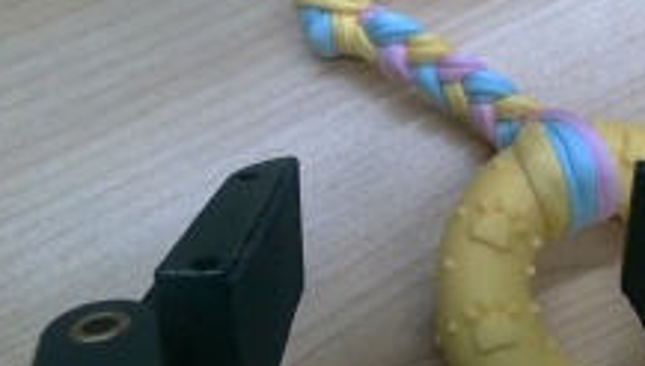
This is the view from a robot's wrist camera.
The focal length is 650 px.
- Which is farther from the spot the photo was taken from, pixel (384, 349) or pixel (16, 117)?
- pixel (16, 117)
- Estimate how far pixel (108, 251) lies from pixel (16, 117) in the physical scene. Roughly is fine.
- 4 cm
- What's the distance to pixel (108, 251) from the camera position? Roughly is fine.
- 15 cm
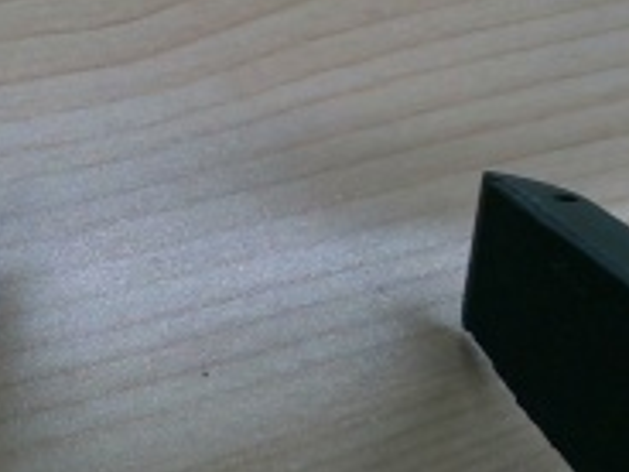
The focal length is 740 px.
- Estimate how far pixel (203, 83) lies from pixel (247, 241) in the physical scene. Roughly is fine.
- 3 cm
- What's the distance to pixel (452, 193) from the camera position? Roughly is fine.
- 12 cm
